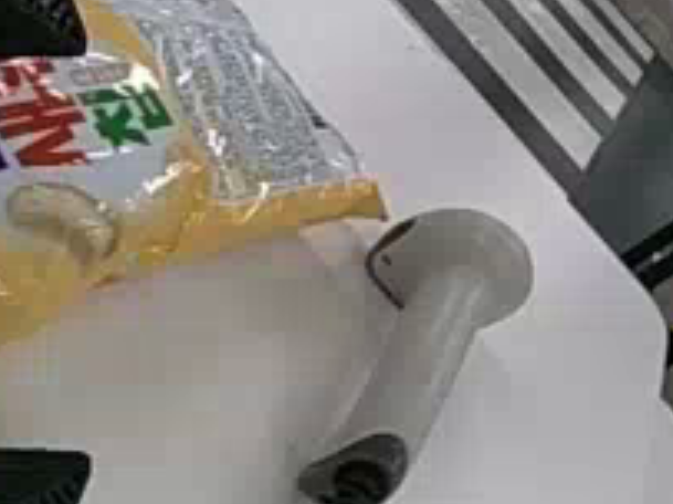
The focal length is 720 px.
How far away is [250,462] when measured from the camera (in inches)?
10.84

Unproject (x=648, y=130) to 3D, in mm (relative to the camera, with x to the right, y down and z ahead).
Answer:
(1815, -706, 4147)

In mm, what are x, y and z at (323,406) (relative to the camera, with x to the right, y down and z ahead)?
(-6, 67, 313)

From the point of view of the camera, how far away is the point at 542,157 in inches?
110.45

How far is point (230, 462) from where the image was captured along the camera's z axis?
27.0cm

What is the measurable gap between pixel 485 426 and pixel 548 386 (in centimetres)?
7.8

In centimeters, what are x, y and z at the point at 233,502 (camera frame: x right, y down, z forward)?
(-3.7, 9.1, 26.1)

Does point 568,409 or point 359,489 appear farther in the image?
point 568,409

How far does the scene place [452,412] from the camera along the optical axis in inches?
14.42

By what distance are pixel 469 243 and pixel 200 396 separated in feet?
0.436

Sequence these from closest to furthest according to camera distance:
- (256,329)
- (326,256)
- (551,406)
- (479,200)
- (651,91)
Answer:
(256,329)
(326,256)
(551,406)
(479,200)
(651,91)

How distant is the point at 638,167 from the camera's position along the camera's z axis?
11.744ft

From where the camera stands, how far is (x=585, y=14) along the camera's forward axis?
15.791 ft

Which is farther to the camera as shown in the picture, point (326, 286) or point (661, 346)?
point (661, 346)

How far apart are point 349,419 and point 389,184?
206 mm

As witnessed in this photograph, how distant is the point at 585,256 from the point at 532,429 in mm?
219

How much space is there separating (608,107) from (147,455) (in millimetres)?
4007

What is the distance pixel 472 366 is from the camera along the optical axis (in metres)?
0.398

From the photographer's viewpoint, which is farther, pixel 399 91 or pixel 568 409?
pixel 399 91

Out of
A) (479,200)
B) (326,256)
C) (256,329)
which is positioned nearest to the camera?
(256,329)

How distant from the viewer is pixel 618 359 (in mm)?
515

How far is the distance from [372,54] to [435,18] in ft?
8.416

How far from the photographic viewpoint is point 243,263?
1.088 feet
